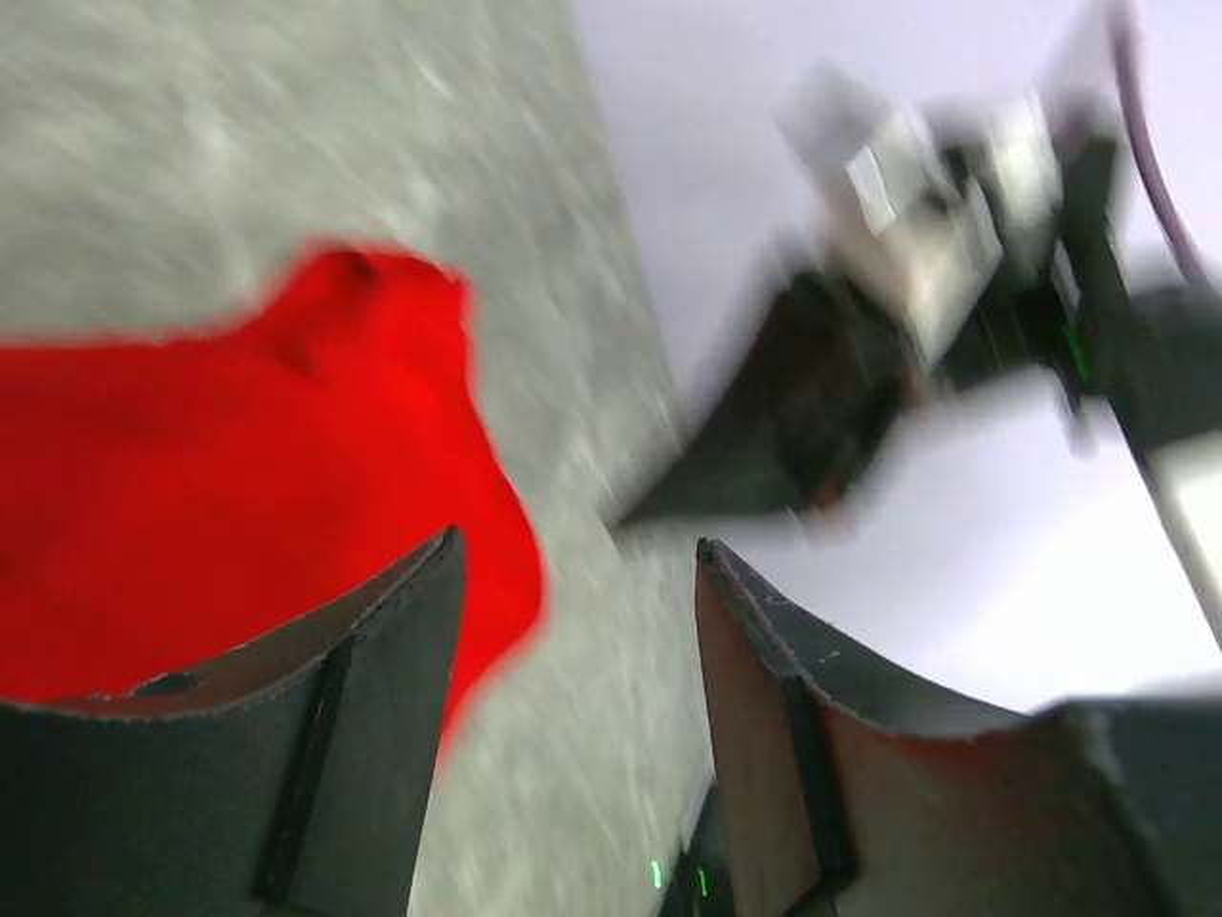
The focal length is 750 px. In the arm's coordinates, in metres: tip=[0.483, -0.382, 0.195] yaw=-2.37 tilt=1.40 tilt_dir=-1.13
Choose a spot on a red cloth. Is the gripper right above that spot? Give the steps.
Red cloth: at (201, 488)
Where the gripper would land: (157, 592)
Gap right in the picture ~ 0.006 m
Gap up in the picture ~ 0.033 m
Picture right, in the arm's axes = (cos(yaw), sin(yaw)) = (cos(-2.37), sin(-2.37)) = (-0.717, -0.697)
Picture up, in the arm's axes = (-sin(yaw), cos(yaw)) = (0.697, -0.717)
Move = gap right * picture right + gap up * picture up = 0.006 * (-0.717, -0.697) + 0.033 * (0.697, -0.717) = (0.019, -0.028) m
New position = tip + move = (0.483, -0.382) + (0.019, -0.028) = (0.502, -0.410) m
Length of the move = sqrt(0.019**2 + (-0.028)**2) = 0.034 m
Lined up (within 0.02 m)? 0.034 >= 0.02, so no
